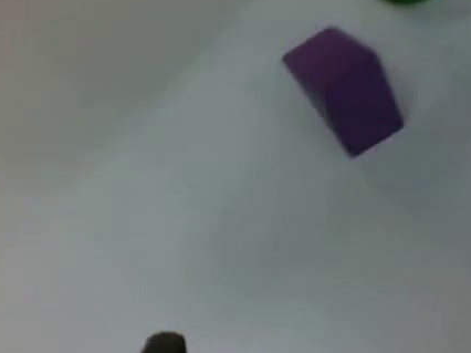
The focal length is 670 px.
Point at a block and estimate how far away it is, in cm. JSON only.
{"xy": [345, 92], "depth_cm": 28.7}
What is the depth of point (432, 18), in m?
0.313
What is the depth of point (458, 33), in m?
0.311
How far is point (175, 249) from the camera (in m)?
0.304
